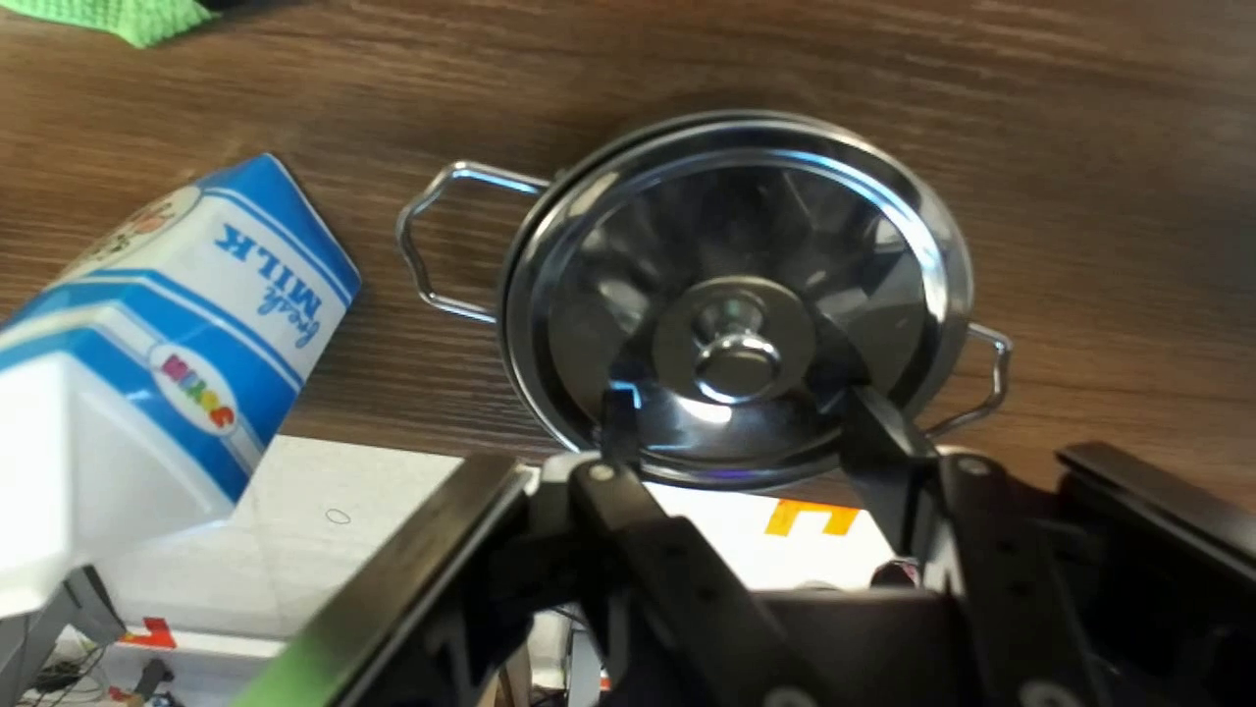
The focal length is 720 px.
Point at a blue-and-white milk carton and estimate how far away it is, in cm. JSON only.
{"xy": [236, 286], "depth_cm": 14.4}
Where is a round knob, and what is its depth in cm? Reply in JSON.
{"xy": [737, 366], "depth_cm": 17.3}
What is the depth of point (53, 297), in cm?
13.1
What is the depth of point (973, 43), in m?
0.159
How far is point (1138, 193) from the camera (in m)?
0.179
